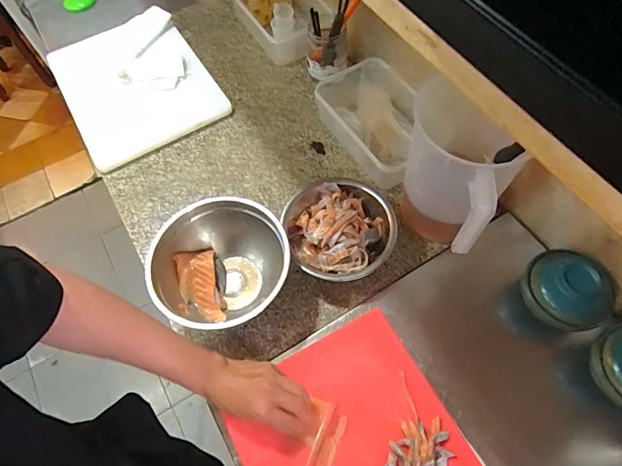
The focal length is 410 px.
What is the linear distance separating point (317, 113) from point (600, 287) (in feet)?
1.97

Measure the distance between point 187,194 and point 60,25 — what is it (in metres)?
0.90

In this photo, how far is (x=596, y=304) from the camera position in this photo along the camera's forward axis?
1.848 feet

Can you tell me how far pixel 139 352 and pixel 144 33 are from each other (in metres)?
0.87

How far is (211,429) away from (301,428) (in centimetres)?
99.5

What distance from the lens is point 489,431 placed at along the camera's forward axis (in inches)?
23.44

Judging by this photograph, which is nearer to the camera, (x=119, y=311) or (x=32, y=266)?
(x=32, y=266)

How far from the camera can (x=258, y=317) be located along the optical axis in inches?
26.48

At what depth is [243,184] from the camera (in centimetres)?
80.5

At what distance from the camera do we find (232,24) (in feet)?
3.54

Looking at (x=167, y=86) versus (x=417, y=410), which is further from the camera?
(x=167, y=86)

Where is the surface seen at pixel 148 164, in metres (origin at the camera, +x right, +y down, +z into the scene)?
(-0.337, -0.143, 0.844)

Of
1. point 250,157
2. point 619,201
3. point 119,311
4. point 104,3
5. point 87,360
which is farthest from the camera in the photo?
point 87,360

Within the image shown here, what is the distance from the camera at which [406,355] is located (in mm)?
606

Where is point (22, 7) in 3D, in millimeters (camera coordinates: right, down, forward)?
(-873, -684, 1232)

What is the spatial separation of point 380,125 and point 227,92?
0.36 m

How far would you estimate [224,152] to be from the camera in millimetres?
851

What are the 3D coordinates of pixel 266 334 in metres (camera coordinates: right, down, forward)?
(-0.072, 0.164, 0.660)

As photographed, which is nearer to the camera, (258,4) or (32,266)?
(32,266)

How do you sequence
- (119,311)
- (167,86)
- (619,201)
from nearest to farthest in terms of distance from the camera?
1. (619,201)
2. (119,311)
3. (167,86)

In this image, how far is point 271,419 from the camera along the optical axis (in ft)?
1.75

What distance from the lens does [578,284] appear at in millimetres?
576

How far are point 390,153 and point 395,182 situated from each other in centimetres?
6.2
